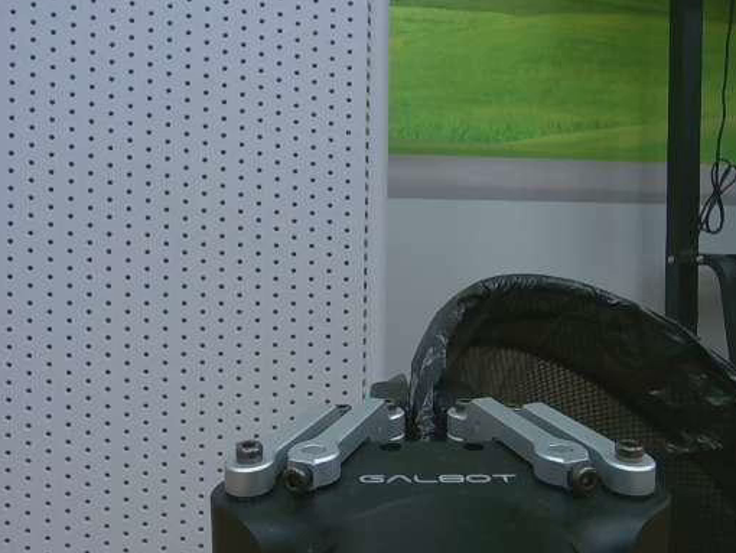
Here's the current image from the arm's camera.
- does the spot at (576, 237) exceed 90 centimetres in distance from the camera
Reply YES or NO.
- YES.
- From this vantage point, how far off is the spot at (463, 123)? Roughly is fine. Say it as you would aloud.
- One hundred ten centimetres.
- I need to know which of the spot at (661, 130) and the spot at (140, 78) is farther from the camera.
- The spot at (661, 130).
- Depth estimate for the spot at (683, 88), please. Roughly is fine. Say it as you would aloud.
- One hundred centimetres.
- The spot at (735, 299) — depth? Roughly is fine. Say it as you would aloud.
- Eighty-nine centimetres.
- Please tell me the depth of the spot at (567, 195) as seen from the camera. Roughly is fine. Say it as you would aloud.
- One hundred thirteen centimetres.
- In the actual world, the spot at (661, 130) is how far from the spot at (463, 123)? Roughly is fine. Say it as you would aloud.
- Forty-two centimetres.
